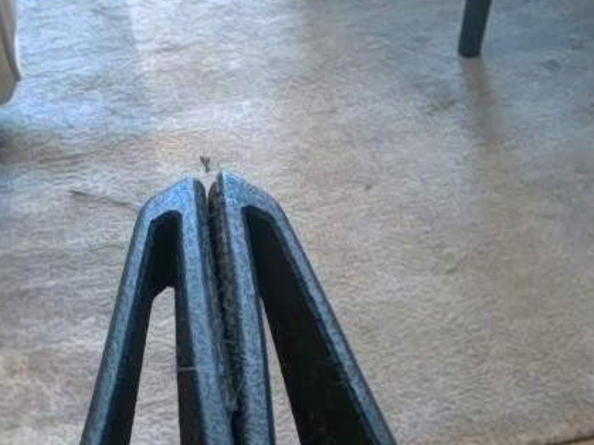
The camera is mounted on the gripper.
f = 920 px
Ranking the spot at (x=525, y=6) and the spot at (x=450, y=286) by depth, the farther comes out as the spot at (x=525, y=6).
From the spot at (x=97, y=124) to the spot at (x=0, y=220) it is 18 cm.
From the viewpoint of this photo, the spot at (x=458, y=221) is 97 cm away.
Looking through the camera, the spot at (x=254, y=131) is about 106 cm away.
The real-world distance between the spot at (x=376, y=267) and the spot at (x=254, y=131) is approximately 23 cm.
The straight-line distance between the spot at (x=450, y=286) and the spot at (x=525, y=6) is 45 cm.
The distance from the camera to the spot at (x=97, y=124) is 106 cm.
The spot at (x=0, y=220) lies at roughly 96 cm from the camera.
